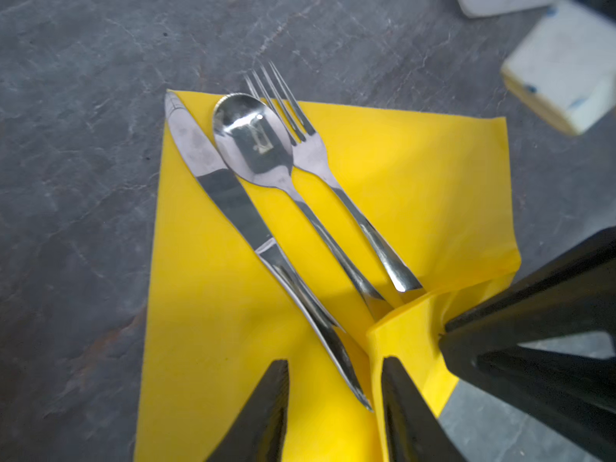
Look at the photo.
What's the z-distance of pixel (259, 229) from the camera? Roughly is fine.

137mm

Depth estimate for the napkin at (416, 180), please. Roughly is fine.

149mm

Is pixel (504, 357) nearer to the camera than pixel (112, 80), or the other way round?

pixel (504, 357)

What depth would a depth sensor at the camera report for pixel (418, 398)? Roughly is fine.

71mm

Estimate how far the bench at (56, 160) lies from the napkin at (416, 180) in the physical scene. Roughly is fine.

188mm

Camera-to-bench at (56, 160) range? Roughly is fine.

139mm

